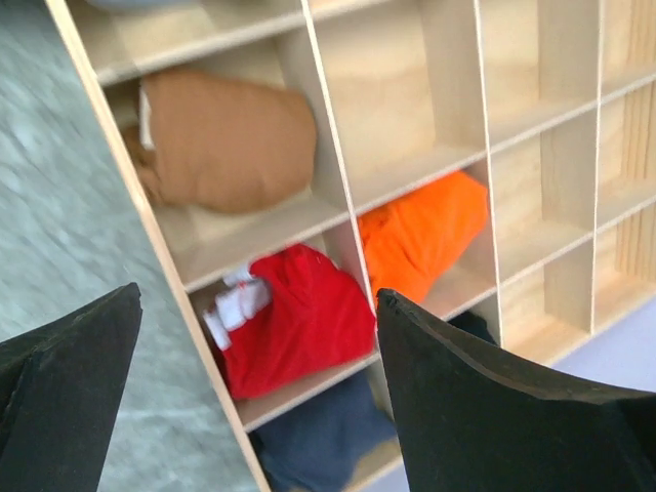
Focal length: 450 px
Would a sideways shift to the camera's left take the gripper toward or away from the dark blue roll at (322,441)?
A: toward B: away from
B
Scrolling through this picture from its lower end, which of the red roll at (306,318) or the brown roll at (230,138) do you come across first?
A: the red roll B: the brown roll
A
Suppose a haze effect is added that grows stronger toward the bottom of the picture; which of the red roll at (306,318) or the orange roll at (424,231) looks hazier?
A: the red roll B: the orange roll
A
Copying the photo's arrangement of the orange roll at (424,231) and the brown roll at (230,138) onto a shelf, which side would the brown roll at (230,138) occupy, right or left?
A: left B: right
A
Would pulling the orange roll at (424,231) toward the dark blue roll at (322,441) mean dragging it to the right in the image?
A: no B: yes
A
